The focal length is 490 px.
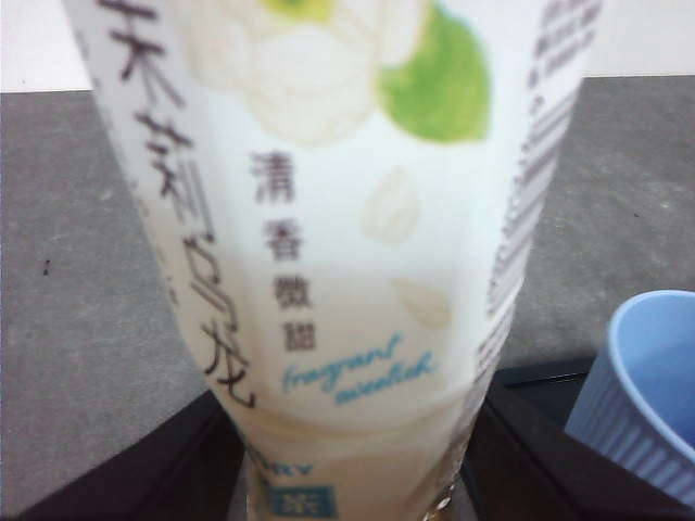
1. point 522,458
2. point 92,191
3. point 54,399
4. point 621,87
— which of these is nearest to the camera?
point 522,458

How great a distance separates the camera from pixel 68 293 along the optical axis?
299 millimetres

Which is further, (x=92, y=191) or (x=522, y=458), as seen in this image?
(x=92, y=191)

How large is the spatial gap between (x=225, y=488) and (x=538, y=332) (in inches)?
10.05

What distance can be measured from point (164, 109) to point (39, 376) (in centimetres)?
26.6

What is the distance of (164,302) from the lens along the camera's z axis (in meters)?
0.301

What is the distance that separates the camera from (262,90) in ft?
0.141

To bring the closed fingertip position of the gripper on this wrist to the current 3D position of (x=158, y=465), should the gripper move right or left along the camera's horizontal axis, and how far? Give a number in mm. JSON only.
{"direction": "left", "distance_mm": 33}

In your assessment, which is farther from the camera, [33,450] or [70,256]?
[70,256]

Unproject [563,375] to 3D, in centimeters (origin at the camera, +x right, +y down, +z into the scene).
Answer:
(12.0, 6.6, 28.6)

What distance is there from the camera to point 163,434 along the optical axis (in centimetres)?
8.9

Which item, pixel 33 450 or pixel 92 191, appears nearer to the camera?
pixel 33 450

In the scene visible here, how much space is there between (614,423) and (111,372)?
23.6 centimetres

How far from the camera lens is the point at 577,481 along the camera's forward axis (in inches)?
2.85

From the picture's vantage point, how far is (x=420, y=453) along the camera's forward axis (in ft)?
0.265

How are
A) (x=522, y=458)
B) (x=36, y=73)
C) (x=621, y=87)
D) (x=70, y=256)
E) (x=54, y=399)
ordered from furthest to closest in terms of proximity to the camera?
(x=621, y=87), (x=36, y=73), (x=70, y=256), (x=54, y=399), (x=522, y=458)

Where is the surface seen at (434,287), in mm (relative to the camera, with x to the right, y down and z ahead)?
(9, 3, 58)

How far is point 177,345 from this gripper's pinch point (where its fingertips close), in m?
0.186

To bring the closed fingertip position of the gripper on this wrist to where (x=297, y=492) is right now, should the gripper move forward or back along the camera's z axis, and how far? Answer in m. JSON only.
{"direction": "back", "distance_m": 0.037}

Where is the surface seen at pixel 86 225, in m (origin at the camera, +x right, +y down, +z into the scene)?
(-0.188, -0.025, 0.346)

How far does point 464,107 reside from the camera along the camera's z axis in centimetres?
4.6

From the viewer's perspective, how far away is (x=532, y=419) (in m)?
0.091

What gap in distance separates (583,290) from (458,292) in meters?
0.323

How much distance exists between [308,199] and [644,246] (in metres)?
0.411

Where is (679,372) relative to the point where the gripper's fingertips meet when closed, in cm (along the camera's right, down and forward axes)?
(13.1, 1.6, 7.9)

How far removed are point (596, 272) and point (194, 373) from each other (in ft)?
0.930

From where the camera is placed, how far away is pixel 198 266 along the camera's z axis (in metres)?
0.058
